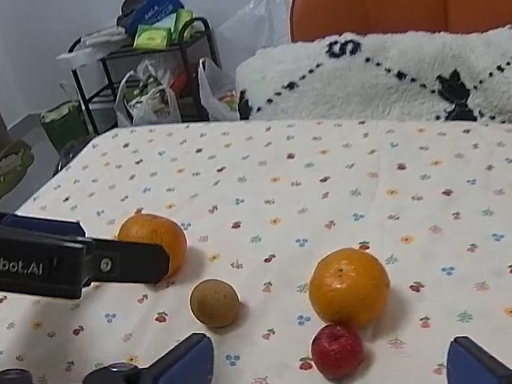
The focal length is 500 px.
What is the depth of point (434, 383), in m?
0.214
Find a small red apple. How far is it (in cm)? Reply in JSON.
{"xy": [335, 348], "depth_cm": 21.8}
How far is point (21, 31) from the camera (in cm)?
213.5
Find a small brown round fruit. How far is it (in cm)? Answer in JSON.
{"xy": [216, 306], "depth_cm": 25.0}
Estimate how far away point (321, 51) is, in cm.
68.5
